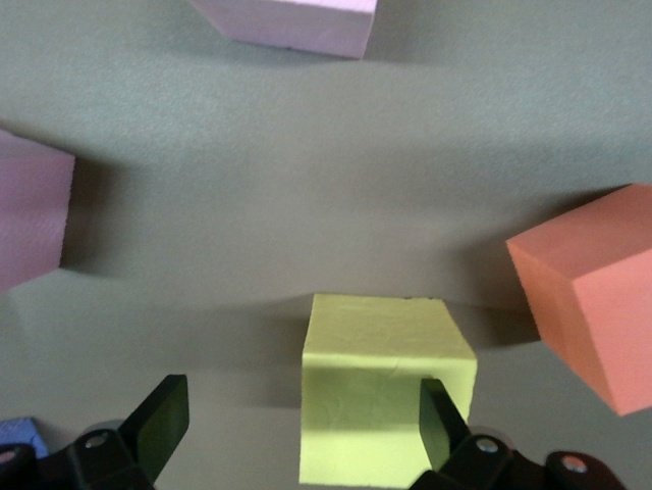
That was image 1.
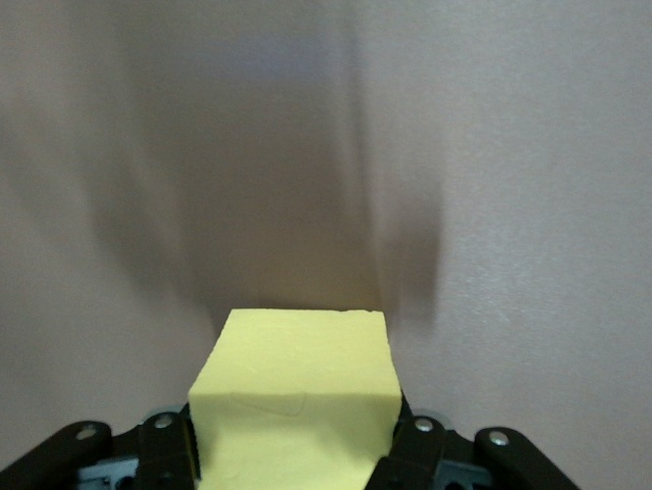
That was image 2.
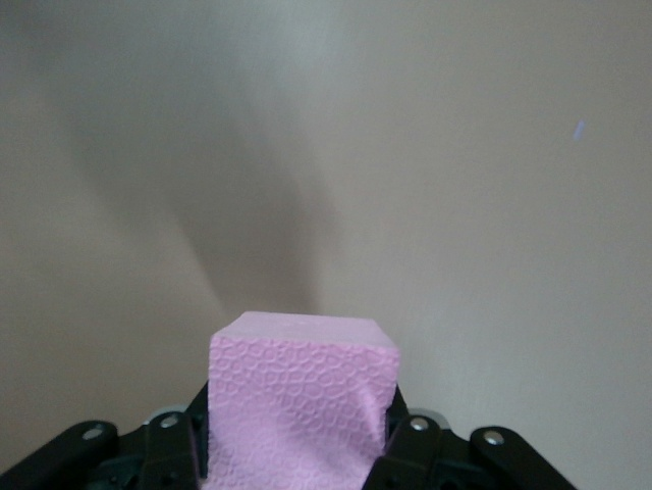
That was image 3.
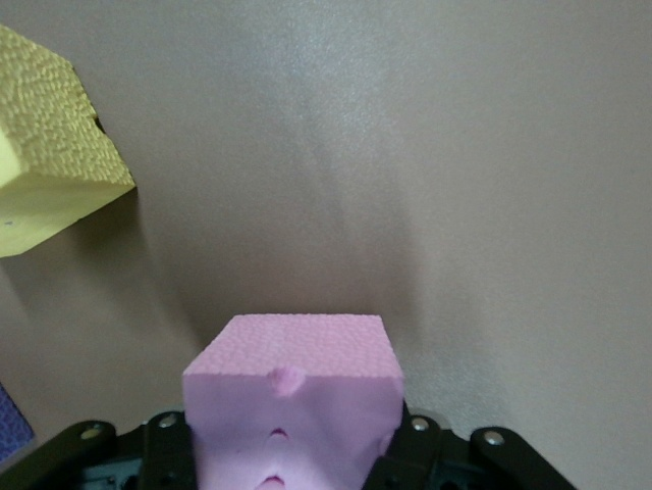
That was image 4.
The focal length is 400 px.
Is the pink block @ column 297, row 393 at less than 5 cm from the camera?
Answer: no
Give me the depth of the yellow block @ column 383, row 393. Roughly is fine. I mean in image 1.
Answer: 15 cm
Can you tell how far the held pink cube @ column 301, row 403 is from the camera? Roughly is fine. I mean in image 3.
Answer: 12 cm
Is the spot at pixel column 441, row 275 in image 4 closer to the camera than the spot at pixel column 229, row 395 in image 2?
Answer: no
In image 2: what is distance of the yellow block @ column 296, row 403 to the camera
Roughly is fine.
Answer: 11 cm
